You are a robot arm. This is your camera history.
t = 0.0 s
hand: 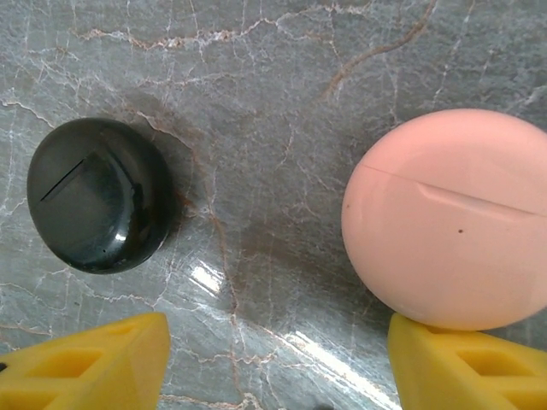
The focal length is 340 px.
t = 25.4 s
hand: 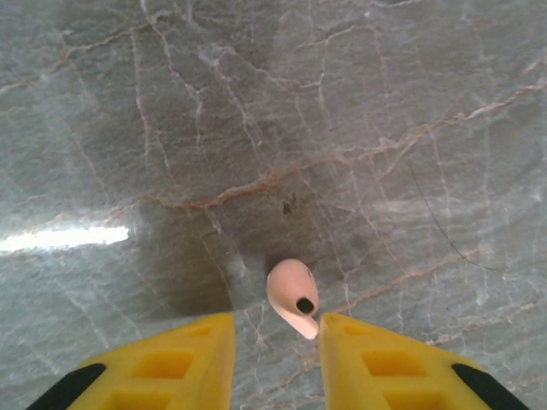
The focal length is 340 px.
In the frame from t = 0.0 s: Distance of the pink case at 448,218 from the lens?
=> 69 millimetres
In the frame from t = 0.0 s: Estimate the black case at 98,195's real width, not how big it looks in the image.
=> 48 millimetres
